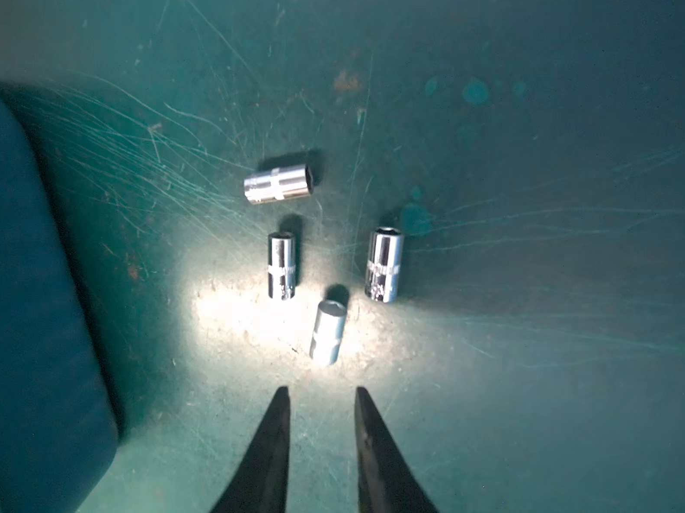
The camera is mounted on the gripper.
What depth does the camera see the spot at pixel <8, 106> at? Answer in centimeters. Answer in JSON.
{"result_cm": 12.5}
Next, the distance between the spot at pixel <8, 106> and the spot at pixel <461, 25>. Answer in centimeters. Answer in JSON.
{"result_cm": 20.6}
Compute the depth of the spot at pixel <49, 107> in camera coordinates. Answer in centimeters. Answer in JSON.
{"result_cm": 12.2}
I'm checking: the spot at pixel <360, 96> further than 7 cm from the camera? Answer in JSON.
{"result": true}
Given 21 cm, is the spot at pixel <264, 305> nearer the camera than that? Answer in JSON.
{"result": true}
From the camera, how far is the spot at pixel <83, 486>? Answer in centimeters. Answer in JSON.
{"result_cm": 13.2}
